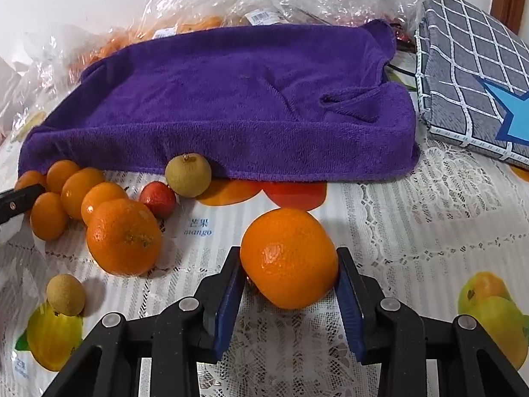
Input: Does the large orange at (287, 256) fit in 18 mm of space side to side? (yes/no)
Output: No.
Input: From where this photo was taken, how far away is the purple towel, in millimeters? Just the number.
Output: 202
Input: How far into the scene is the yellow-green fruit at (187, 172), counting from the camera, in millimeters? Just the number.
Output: 141
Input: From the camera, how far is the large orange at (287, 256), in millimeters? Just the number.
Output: 92
